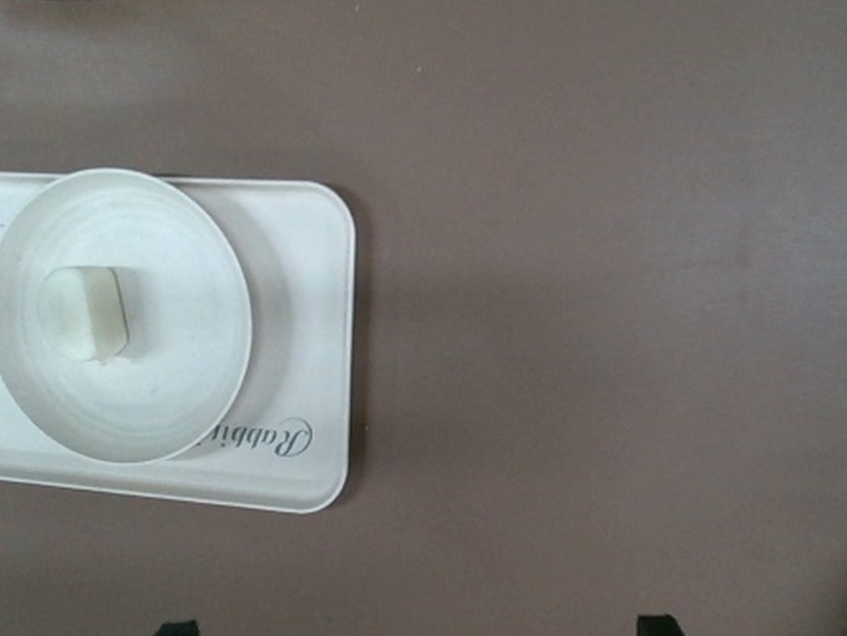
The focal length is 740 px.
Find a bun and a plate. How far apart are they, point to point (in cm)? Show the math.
Bun: pixel (84, 315), depth ≈ 50.1 cm
Plate: pixel (181, 379), depth ≈ 51.2 cm
Difference in the image plane ≈ 7.7 cm
Depth difference = 51.2 − 50.1 = 1.1 cm
Straight-line distance = √(difference in the image plane² + depth difference²) = √(7.7² + 1.1²) = 7.8 cm
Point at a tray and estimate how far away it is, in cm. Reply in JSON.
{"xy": [305, 339], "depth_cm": 49.3}
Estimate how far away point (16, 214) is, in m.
0.508
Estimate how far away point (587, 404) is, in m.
0.468
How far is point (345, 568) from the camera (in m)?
0.511
